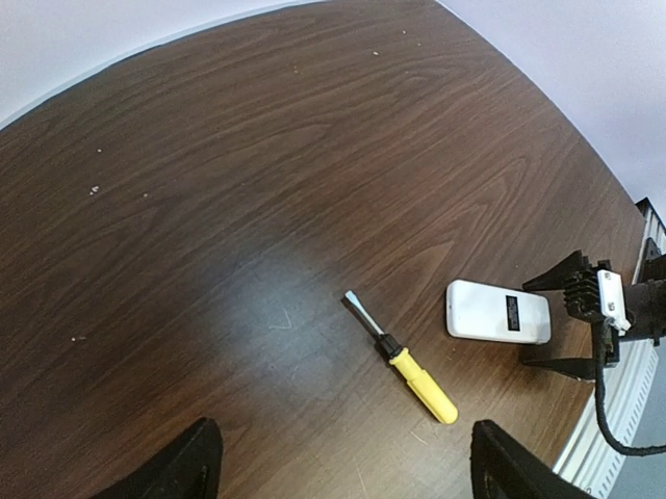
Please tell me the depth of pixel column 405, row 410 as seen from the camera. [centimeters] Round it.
Approximately 28 cm
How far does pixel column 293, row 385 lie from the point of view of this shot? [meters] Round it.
Approximately 0.26 m
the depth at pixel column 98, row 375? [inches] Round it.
Approximately 9 in
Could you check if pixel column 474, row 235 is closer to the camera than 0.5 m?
Yes
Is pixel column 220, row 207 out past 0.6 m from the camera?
No
